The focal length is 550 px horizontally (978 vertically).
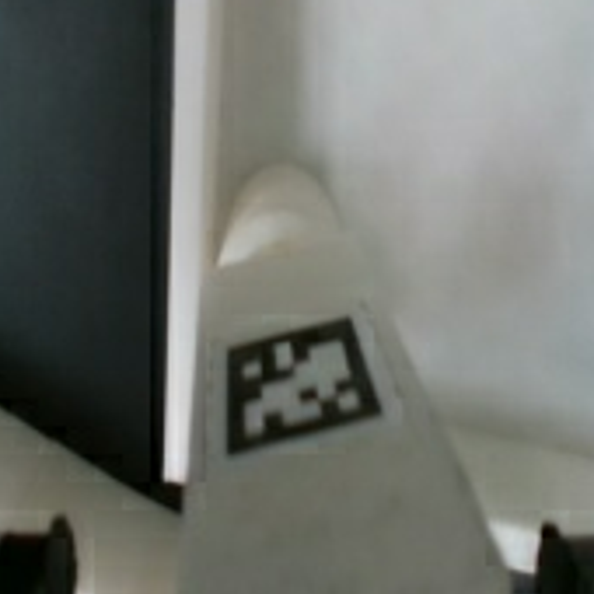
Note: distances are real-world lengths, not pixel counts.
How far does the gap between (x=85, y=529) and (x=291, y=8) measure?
0.096 m

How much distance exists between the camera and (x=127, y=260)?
0.152 meters

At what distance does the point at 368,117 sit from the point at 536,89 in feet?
0.134

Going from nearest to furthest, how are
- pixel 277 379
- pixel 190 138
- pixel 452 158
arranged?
pixel 277 379, pixel 190 138, pixel 452 158

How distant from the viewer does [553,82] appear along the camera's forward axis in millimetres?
139

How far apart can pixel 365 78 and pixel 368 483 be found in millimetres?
89

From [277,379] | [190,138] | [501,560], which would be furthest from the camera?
[190,138]

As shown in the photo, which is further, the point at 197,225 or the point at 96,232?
the point at 96,232

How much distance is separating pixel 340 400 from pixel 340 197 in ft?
0.249

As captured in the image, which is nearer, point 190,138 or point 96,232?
point 190,138

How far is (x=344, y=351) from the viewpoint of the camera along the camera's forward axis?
82 mm

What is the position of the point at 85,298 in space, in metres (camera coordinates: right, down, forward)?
(-0.060, 0.000, 0.155)

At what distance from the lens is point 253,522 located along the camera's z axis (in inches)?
2.37

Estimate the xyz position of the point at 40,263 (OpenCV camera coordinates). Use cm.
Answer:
(-7.3, -0.5, 15.3)

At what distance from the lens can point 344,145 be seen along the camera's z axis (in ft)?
0.469

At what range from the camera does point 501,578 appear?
5.2cm

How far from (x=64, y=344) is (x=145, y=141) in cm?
4.3

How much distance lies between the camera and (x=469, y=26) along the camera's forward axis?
13.7cm

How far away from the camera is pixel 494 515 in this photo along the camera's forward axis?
144 mm

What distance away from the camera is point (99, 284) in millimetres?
154

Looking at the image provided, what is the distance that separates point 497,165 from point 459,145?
10mm

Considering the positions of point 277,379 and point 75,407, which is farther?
point 75,407

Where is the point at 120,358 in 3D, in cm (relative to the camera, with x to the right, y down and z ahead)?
(-5.1, 1.0, 15.8)
